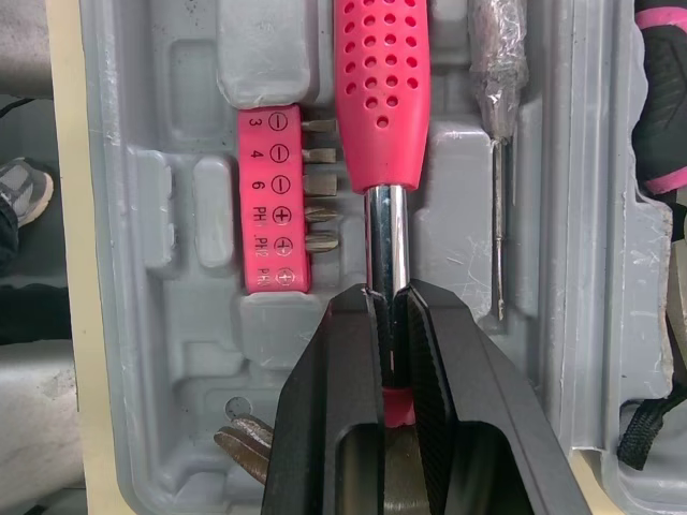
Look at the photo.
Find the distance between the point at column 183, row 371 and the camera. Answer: 0.116 m
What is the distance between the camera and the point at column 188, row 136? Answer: 0.111 m
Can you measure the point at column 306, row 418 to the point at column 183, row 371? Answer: 0.067 m
